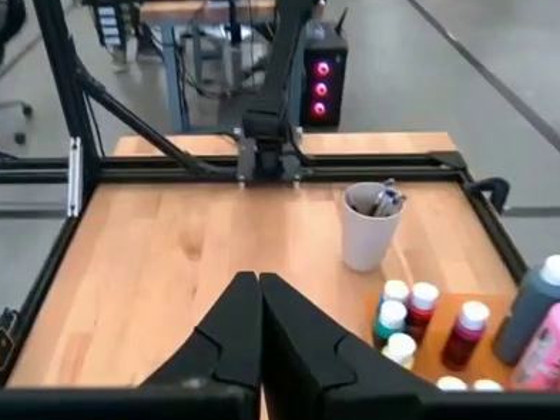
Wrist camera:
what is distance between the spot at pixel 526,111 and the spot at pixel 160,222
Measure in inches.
112.0 inches.
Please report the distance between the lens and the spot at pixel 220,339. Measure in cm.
7.1 centimeters.
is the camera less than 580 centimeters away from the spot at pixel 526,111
Yes.
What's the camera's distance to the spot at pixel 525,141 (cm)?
272.6 centimeters.
